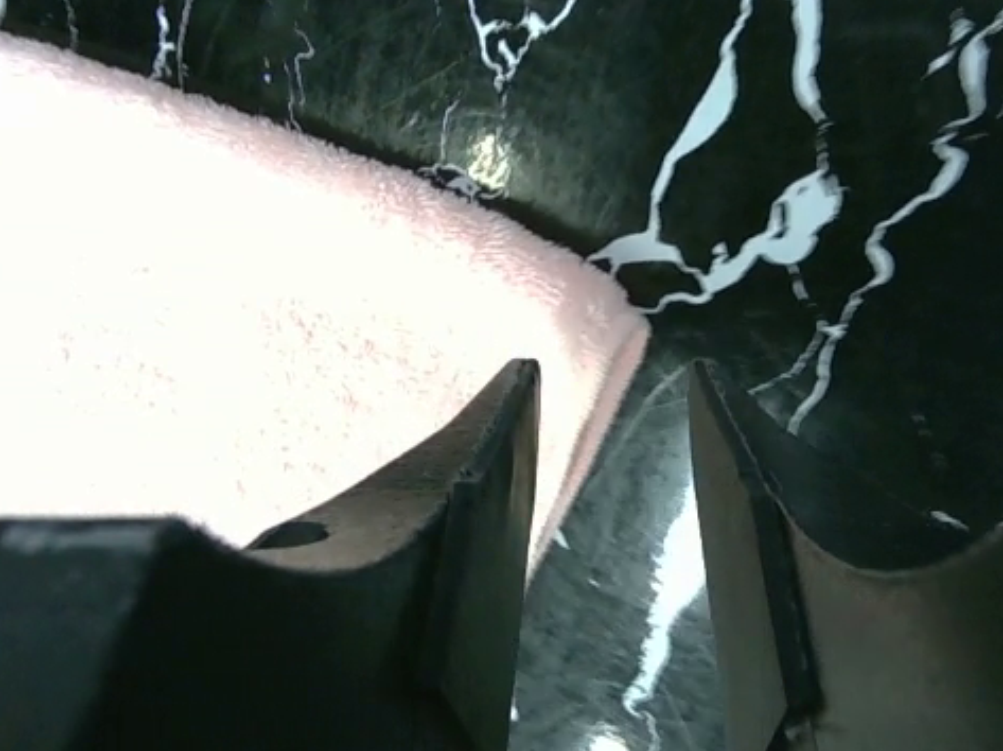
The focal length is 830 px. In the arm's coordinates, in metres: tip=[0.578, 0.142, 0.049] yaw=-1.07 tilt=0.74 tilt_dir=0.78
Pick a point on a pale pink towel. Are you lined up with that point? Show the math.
Pale pink towel: at (204, 315)
Where the gripper would land if lowered straight down: (653, 334)
Error right in the picture ≈ -0.117 m
Error up in the picture ≈ 0.000 m
Picture right, in the arm's axes = (cos(yaw), sin(yaw)) = (cos(-1.07), sin(-1.07)) = (0.480, -0.877)
Picture up, in the arm's axes = (-sin(yaw), cos(yaw)) = (0.877, 0.480)
Move = error right · picture right + error up · picture up = -0.117 · (0.480, -0.877) + 0.000 · (0.877, 0.480) = (-0.056, 0.103) m
Target = tip + move = (0.578, 0.142) + (-0.056, 0.103) = (0.522, 0.245) m
Length of the move = √((-0.056)² + 0.103²) = 0.117 m
Lined up (within 0.02 m)? 0.117 ≥ 0.02, so no
